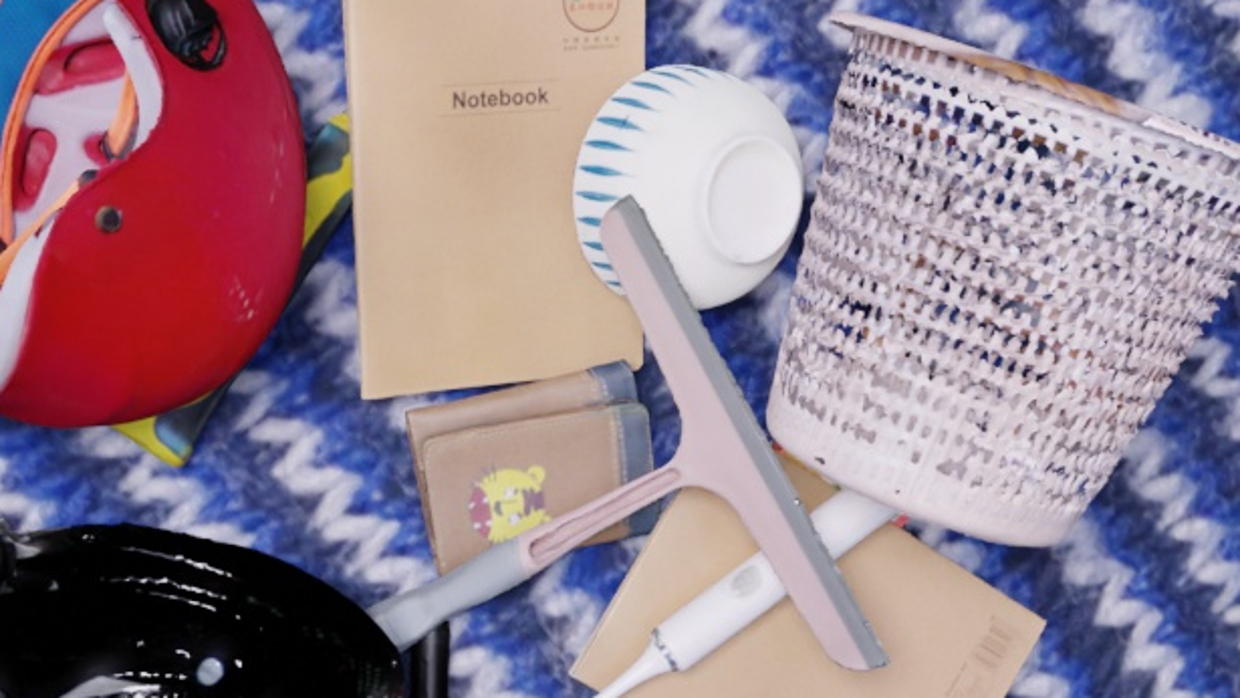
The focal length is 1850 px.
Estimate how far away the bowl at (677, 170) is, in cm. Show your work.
Opposite edges: (696, 65), (697, 308)
Physical span ~ 11.5 cm
Apparent span = sqrt((697 - 696)**2 + (308 - 65)**2) = 243 px
Distance = focal length * physical span / apparent span = 1850 * 11.5 / 243 = 87.6 cm
